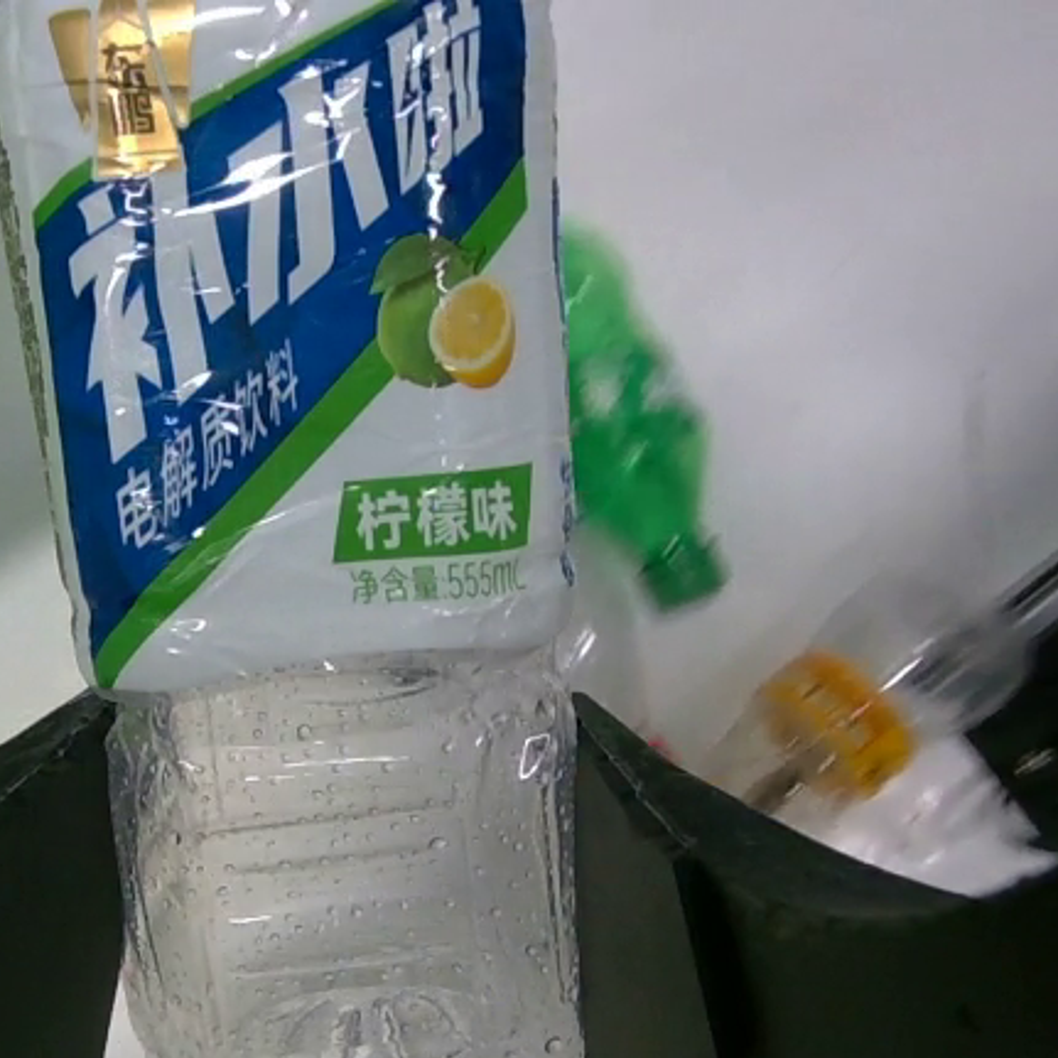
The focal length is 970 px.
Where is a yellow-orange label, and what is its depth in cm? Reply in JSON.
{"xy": [826, 705], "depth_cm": 35.7}
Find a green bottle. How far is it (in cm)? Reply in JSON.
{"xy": [641, 443], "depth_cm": 37.0}
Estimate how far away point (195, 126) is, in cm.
9.7
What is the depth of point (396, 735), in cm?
11.7
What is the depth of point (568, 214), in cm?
45.5
